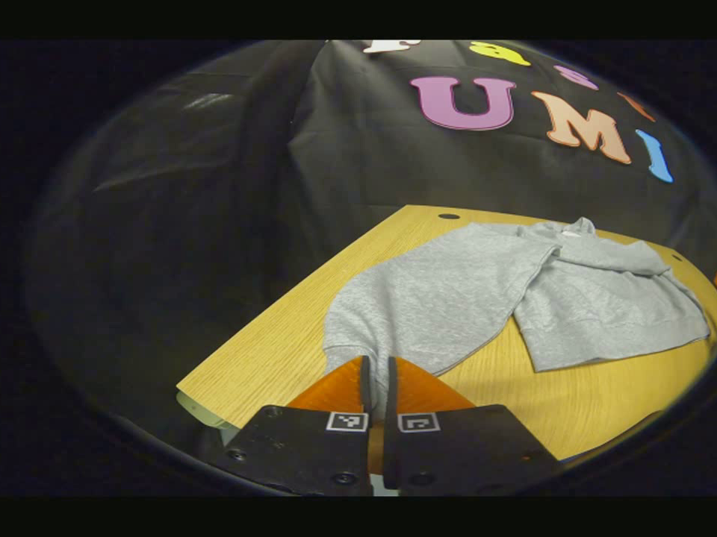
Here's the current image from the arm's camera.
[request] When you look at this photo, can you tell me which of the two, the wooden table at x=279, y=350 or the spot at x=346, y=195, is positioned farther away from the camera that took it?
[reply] the spot at x=346, y=195
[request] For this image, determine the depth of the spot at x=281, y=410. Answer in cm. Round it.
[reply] 7 centimetres
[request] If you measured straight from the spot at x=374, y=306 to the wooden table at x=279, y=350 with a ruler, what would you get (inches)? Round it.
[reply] 3 inches
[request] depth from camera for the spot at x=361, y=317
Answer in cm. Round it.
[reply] 18 centimetres
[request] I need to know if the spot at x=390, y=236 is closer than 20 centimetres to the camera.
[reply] no
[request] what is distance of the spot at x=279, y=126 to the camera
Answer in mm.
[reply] 509 millimetres
